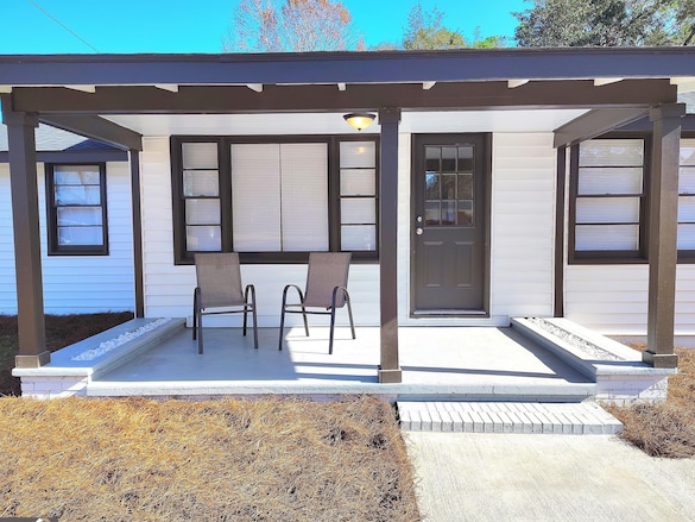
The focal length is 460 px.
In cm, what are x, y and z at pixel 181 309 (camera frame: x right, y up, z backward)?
(-183, -54, -507)

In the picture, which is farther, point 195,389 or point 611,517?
point 195,389

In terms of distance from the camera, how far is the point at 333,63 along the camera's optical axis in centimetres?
279

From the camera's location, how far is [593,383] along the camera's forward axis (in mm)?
3143

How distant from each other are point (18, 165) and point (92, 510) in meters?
2.46

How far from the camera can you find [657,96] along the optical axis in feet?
10.0

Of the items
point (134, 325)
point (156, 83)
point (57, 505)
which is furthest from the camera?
point (134, 325)

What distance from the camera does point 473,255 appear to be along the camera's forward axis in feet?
16.3

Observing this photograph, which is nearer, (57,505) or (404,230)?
(57,505)

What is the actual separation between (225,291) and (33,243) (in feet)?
5.23

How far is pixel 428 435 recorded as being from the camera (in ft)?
9.15

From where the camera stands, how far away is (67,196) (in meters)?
6.19

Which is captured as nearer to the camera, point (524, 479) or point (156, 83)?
point (524, 479)

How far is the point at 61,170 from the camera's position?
6.15 metres

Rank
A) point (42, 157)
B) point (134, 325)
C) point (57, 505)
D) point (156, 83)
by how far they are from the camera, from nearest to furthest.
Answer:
1. point (57, 505)
2. point (156, 83)
3. point (134, 325)
4. point (42, 157)

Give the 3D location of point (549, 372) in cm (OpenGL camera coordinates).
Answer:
(149, -82, -336)

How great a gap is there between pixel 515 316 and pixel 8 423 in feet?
14.4

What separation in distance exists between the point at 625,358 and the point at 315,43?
1580 cm

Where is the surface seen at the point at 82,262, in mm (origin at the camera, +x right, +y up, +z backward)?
(-3538, -15, -6172)

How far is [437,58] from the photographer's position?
2779 mm

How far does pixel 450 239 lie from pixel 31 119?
382 centimetres

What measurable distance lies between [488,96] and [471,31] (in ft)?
65.0

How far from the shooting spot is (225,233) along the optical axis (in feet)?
16.6
